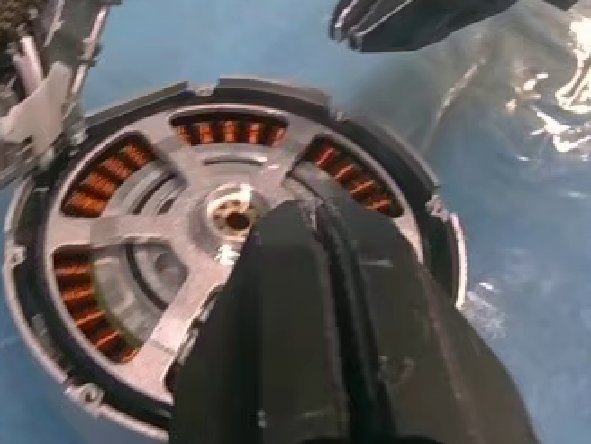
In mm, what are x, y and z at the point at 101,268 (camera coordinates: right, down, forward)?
(-40, 10, 143)

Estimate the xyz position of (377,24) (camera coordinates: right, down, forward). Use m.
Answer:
(0.017, -0.042, 0.150)

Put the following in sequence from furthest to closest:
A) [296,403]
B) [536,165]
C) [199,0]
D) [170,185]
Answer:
[199,0], [536,165], [170,185], [296,403]

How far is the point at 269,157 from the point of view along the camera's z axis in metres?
0.168

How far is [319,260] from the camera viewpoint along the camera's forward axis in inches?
3.17

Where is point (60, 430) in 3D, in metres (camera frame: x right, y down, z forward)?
(-0.050, 0.044, 0.150)

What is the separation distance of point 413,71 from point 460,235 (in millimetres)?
114

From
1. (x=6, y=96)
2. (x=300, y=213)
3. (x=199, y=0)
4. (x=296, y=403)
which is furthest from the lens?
(x=199, y=0)

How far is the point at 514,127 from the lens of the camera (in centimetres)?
24.5

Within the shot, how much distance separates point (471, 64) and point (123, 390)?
0.623ft

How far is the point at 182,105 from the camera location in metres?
0.171

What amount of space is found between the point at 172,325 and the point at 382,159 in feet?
0.217

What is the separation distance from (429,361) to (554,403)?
0.122 metres

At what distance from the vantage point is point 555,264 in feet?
0.679

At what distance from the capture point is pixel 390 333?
0.071 meters

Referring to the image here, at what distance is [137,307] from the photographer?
0.139 m

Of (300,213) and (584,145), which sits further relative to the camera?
(584,145)

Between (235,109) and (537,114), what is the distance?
0.414 feet

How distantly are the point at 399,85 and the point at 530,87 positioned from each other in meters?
0.051

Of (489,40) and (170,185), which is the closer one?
(170,185)

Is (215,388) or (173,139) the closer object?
(215,388)

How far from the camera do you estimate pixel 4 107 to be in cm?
13.6

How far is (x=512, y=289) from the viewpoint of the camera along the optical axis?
198 mm
